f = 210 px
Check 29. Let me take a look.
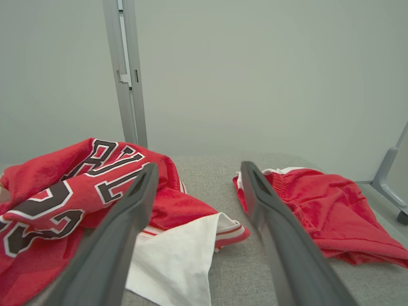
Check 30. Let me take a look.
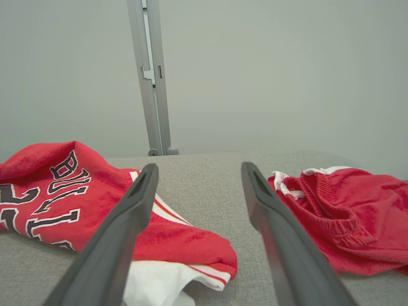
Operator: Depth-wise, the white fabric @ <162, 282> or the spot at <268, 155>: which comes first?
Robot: The white fabric @ <162, 282>, I think.
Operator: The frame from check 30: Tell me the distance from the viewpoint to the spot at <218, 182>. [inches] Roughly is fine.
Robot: Roughly 13 in from the viewpoint.
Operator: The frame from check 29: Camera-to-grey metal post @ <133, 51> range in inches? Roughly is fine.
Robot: About 23 in from the camera.
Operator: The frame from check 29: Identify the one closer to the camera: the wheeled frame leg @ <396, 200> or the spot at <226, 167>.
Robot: I'd say the spot at <226, 167>.
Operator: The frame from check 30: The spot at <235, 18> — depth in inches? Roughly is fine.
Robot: Around 22 in.
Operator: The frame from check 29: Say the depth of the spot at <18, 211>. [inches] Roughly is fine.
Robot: 6 in.
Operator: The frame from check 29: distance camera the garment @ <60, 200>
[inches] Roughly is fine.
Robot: Looks like 7 in.
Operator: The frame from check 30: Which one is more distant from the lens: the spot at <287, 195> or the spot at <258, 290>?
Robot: My answer is the spot at <287, 195>.
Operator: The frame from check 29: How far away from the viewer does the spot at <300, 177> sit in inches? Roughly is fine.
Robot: Roughly 12 in from the viewpoint.
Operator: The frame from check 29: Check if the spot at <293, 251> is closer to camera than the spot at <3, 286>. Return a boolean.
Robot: True
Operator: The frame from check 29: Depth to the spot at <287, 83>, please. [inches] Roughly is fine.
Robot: Somewhere near 27 in.
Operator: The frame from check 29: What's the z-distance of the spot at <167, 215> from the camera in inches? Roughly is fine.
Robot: The depth is 9 in.
